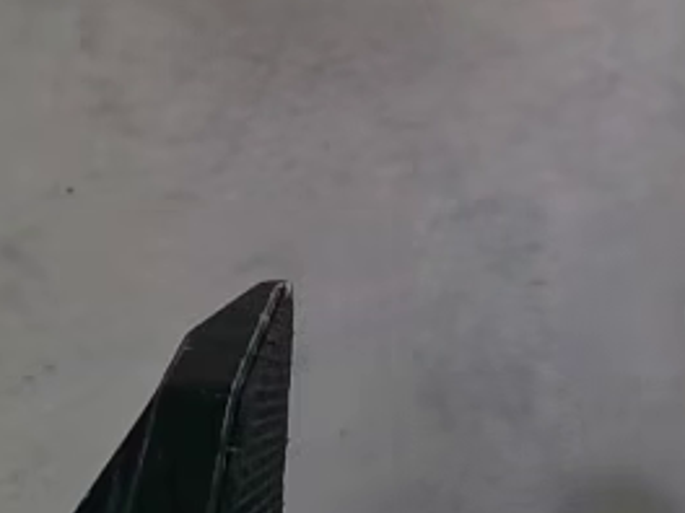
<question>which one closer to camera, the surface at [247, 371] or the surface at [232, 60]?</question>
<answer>surface at [247, 371]</answer>
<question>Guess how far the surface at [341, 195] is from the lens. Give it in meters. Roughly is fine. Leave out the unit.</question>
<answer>0.16</answer>
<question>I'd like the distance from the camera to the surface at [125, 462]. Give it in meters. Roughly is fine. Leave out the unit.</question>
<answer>0.07</answer>
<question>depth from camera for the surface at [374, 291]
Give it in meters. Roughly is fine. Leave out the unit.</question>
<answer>0.15</answer>
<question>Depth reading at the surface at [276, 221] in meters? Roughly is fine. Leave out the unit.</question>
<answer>0.15</answer>
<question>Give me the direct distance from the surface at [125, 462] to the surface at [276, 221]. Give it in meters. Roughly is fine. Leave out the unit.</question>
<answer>0.08</answer>
